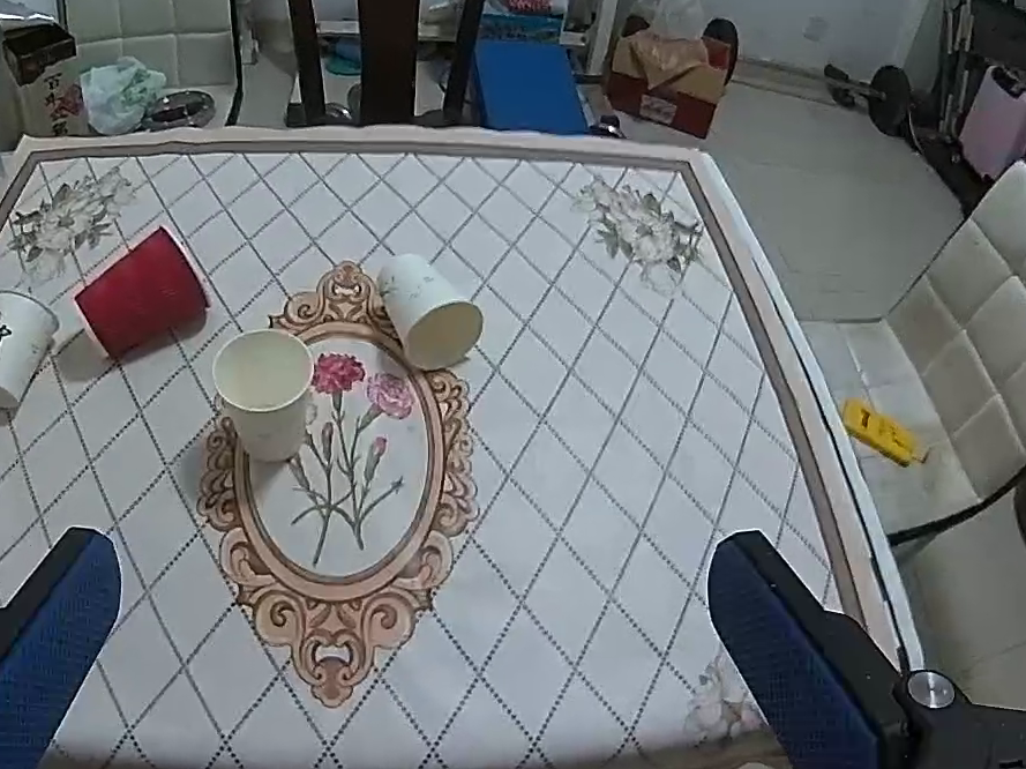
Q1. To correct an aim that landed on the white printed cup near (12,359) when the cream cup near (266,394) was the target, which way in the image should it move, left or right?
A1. Right.

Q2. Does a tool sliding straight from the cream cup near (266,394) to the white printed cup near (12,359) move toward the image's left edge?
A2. Yes.

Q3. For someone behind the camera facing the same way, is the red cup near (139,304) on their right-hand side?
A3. No.

